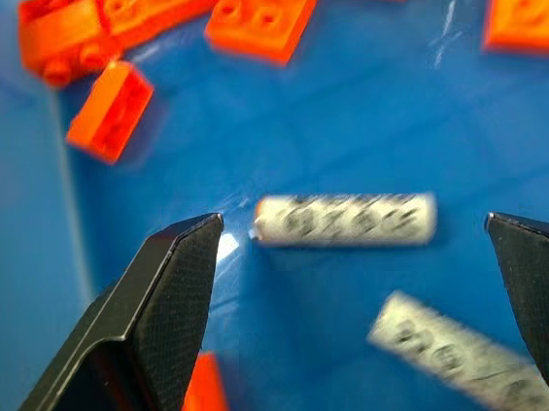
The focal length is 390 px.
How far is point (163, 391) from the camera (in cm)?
6.4
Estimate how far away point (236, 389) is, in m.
0.104
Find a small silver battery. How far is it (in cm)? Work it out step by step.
Location: (463, 359)
Edge pixels: (462, 390), (491, 339)
Span in the image = sqrt((491 - 462)^2 + (390 - 339)^2) = 59 px
True span: about 1.5 cm
Depth = focal length * true span / span in the image = 390 * 1.5 / 59 = 9.9 cm
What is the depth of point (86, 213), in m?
0.124
